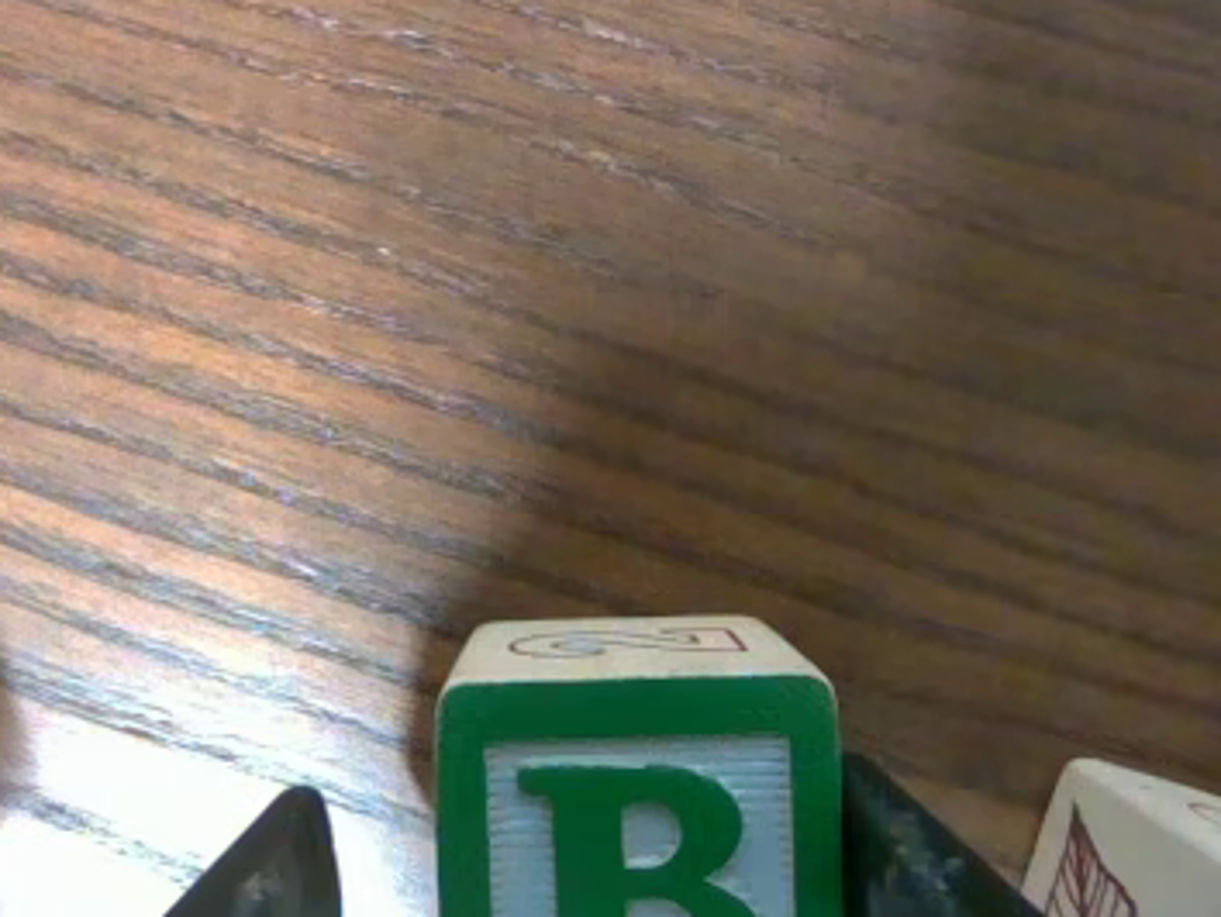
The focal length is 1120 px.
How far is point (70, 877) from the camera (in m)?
0.115
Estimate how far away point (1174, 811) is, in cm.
9.6
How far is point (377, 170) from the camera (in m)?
0.113
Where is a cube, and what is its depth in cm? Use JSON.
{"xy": [639, 742], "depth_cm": 8.2}
